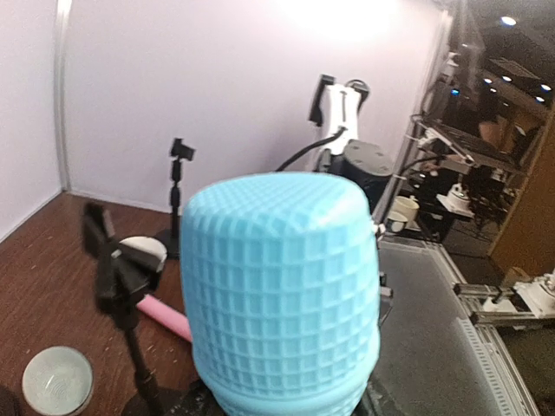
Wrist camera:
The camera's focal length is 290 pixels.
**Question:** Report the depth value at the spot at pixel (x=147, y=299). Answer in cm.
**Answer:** Close to 47.1 cm.

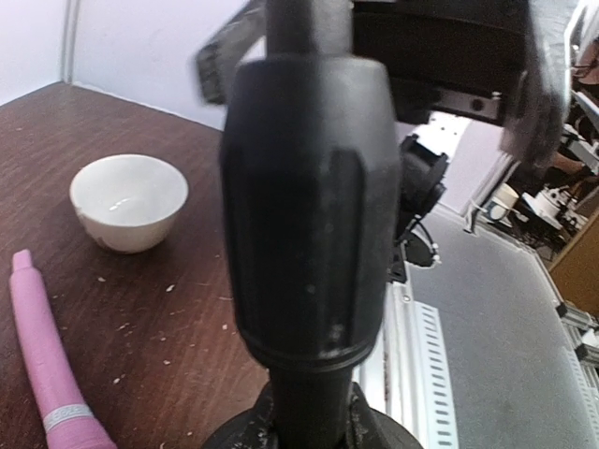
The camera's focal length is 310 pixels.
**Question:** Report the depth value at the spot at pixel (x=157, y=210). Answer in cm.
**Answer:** Close to 31.0 cm.

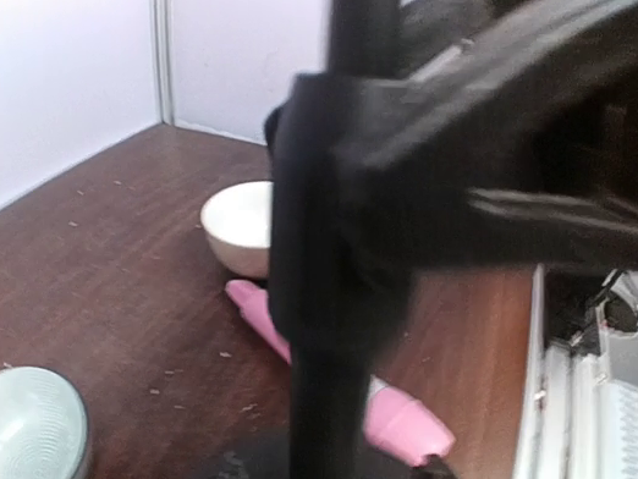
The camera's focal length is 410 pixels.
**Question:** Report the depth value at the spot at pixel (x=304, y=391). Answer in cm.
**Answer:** Close to 7.3 cm.

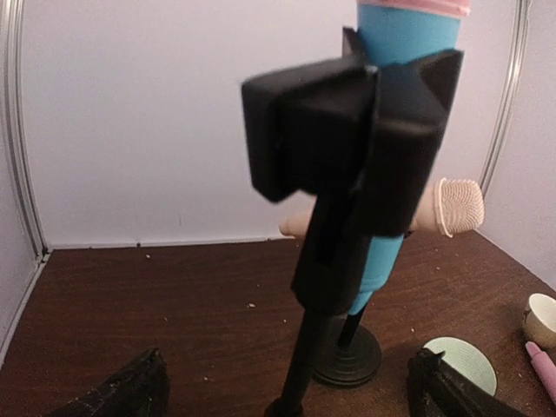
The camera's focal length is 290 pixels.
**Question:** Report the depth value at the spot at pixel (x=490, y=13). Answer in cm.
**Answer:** Close to 54.8 cm.

